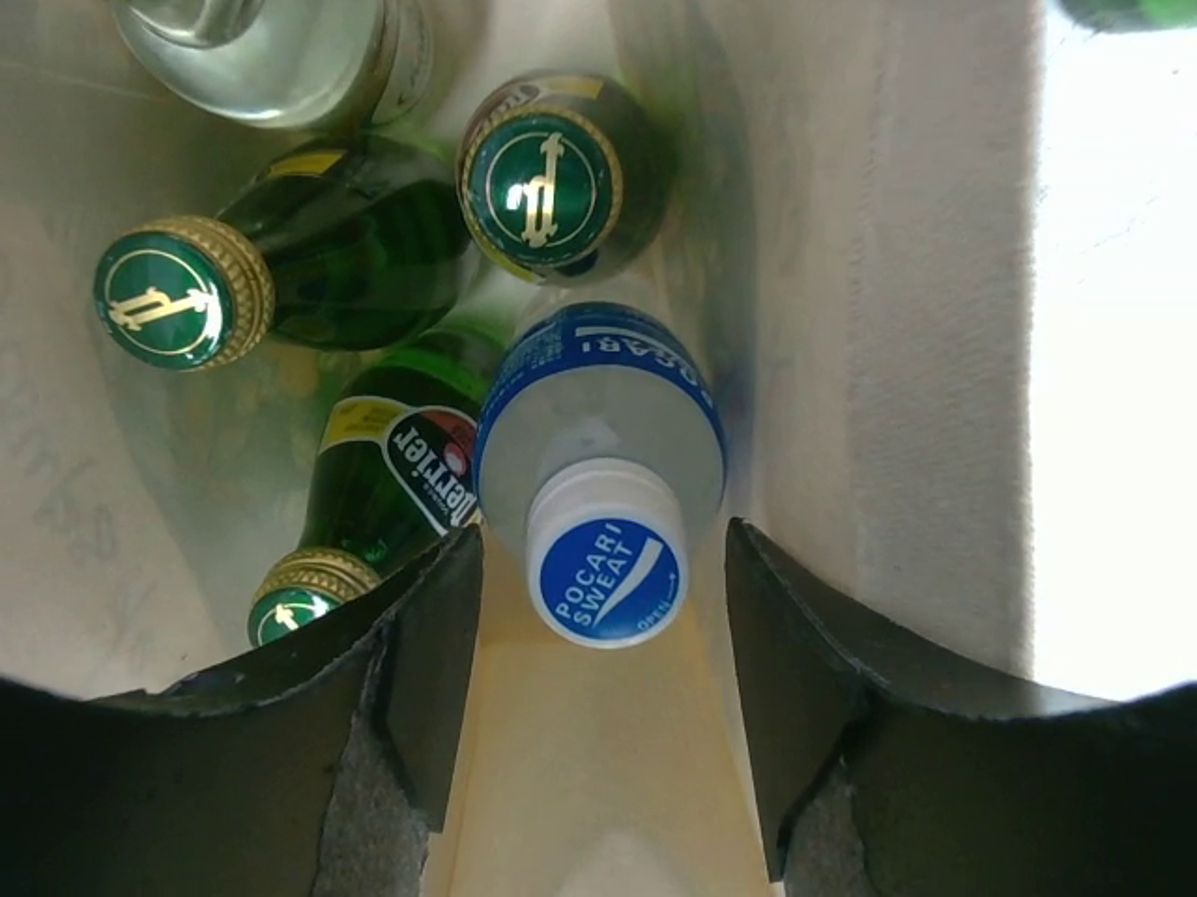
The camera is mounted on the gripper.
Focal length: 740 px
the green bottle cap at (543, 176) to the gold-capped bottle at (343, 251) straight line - 82 millimeters
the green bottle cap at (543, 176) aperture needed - 27 millimeters
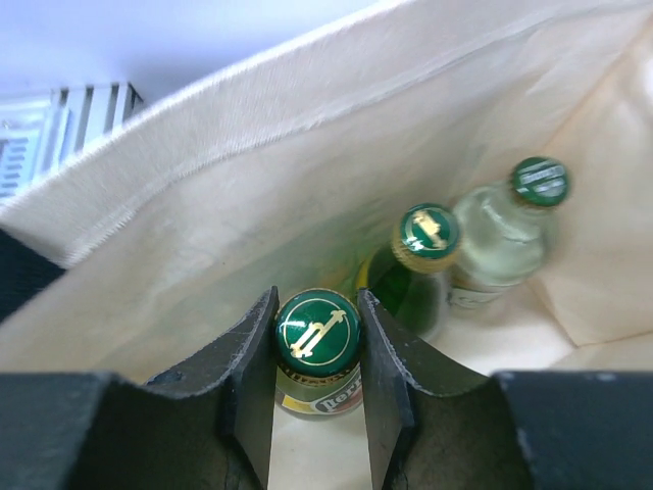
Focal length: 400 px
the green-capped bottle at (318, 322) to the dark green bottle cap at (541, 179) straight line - 139 millimeters
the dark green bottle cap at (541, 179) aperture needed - 26 millimeters
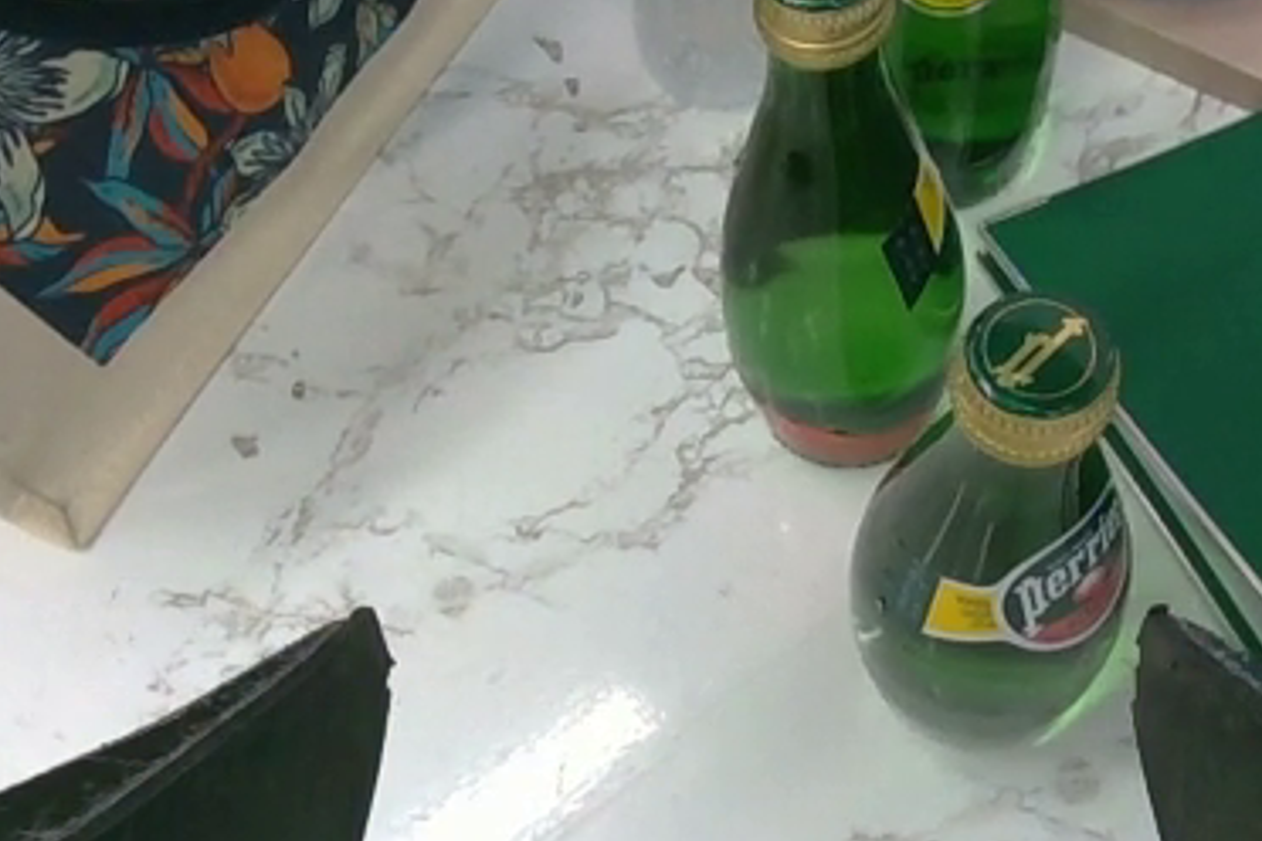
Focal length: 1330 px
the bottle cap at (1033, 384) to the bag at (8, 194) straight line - 307 millimeters
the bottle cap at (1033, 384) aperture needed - 27 millimeters
